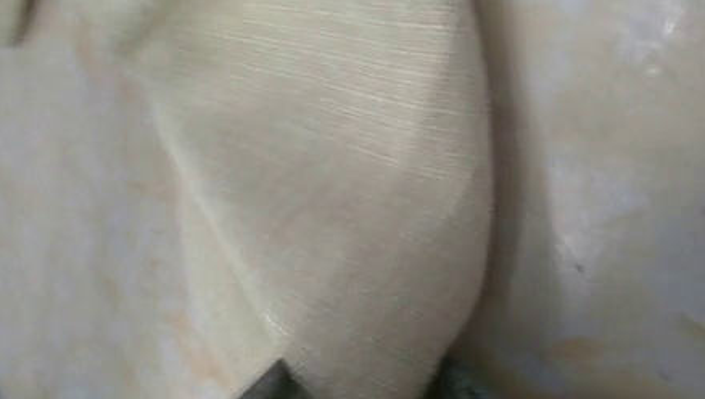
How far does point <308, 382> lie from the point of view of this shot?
13 cm
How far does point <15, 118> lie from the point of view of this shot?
32 cm
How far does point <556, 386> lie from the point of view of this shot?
12 cm
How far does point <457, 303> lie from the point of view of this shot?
13 cm
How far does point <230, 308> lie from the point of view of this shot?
20 cm
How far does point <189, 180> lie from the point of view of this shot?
18 cm
